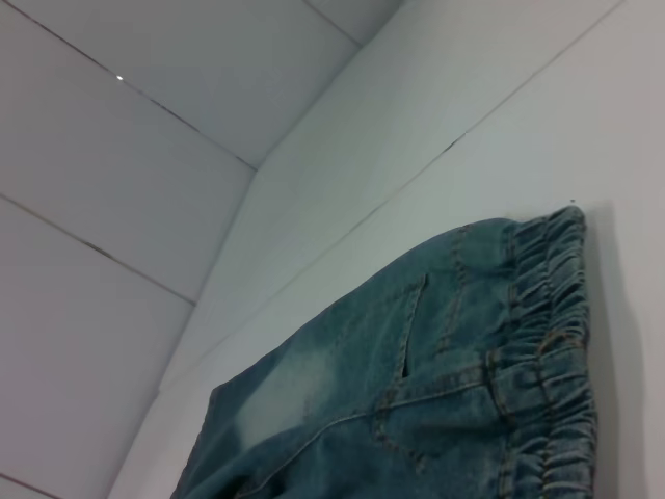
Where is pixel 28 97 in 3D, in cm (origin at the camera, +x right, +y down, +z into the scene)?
(-56.4, -28.3, 115.9)

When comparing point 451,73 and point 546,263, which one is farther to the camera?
point 451,73

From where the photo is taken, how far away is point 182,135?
4.371ft

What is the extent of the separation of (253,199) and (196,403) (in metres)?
0.56

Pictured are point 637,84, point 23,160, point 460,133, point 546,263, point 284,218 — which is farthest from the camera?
point 23,160

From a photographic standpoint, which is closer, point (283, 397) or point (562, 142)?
point (562, 142)

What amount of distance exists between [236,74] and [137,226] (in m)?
0.36

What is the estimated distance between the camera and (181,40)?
47.82 inches

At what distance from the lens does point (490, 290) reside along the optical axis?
0.37m

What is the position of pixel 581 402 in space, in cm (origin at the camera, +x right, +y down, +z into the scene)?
(9.7, 6.0, 25.4)

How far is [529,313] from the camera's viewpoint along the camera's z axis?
1.047 ft

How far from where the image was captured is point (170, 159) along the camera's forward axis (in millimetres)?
1290

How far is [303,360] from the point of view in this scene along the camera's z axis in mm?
554

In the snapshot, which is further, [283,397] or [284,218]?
[284,218]

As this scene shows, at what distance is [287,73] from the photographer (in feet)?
4.02

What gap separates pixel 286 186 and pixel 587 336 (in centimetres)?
82.8

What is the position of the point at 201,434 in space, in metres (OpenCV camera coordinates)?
(-0.150, 0.199, 0.693)

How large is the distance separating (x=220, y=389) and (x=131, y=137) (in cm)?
72.3

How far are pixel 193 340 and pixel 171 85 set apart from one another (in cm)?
56.1

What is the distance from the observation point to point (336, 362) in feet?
1.64

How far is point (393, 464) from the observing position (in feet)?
1.11

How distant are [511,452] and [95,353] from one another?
90.0cm

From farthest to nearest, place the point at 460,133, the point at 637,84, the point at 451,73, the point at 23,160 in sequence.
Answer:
the point at 23,160, the point at 451,73, the point at 460,133, the point at 637,84
